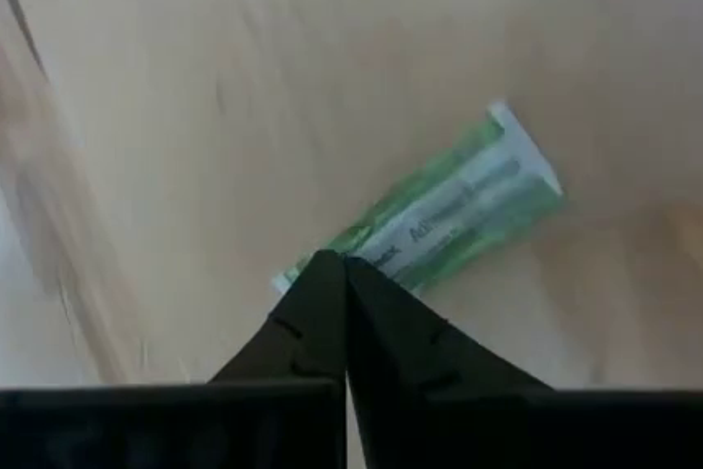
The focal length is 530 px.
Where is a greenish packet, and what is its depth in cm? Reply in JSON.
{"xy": [482, 191], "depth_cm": 9.9}
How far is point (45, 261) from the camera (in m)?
0.137
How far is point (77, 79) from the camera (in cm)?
13.0
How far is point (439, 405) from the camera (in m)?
0.055
